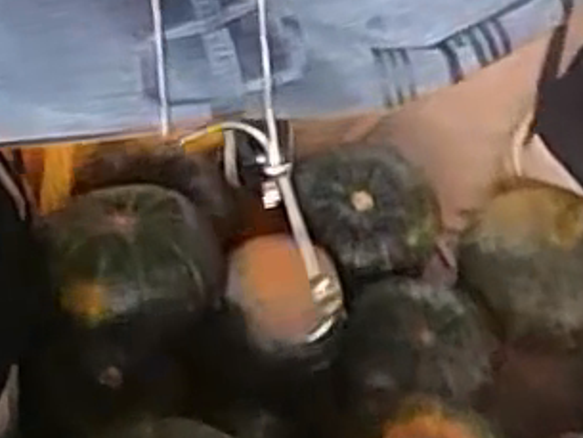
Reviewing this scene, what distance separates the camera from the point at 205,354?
0.575 metres

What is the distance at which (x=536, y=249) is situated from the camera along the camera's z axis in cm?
63.0

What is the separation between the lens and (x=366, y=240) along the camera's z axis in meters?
0.642

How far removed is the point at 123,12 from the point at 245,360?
38.5 cm

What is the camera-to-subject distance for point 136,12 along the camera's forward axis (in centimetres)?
21.5

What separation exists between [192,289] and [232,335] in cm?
3.9

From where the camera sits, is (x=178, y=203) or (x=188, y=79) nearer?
(x=188, y=79)

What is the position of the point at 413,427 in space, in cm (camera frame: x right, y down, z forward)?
(5.8, 9.9, 53.0)

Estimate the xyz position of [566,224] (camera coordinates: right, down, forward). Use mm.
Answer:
(154, 3, 634)

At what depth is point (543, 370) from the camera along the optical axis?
24.33 inches

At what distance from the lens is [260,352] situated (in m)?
0.584

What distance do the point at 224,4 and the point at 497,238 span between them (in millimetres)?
435

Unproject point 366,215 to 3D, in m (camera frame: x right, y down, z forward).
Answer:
(0.043, -0.002, 0.644)

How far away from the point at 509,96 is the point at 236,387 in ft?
0.922

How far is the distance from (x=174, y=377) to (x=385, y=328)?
0.390 ft

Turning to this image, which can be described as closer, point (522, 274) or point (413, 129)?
point (522, 274)

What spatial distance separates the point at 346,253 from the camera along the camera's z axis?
640mm

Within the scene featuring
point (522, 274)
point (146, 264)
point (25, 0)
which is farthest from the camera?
point (522, 274)

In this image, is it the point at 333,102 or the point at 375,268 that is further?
the point at 375,268

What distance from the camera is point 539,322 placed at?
24.66 inches

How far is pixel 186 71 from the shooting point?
9.06 inches

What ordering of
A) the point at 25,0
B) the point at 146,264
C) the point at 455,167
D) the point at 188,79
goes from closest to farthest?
1. the point at 25,0
2. the point at 188,79
3. the point at 146,264
4. the point at 455,167

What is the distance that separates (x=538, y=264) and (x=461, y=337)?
6.5cm
